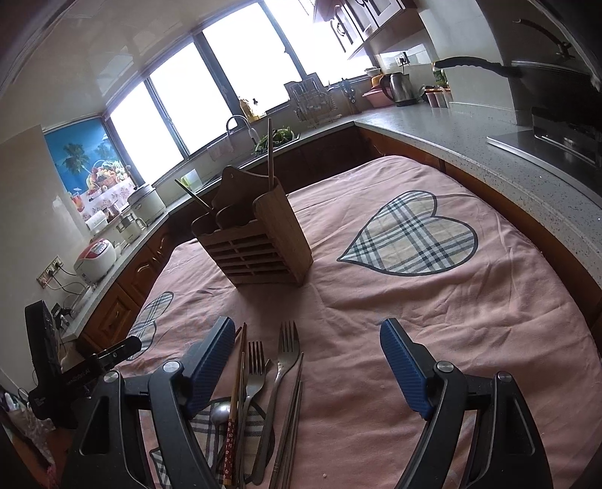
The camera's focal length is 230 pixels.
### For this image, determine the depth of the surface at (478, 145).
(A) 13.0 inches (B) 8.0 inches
A

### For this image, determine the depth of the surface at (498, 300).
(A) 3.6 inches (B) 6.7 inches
B

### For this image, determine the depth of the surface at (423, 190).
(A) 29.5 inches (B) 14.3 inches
B

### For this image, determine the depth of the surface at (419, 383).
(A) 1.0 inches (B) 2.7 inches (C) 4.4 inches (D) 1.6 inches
B

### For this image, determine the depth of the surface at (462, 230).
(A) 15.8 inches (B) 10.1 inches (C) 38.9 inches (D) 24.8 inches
B

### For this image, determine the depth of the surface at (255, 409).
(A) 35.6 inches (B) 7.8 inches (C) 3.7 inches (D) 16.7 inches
B

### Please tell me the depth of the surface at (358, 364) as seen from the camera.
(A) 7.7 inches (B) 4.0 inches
A

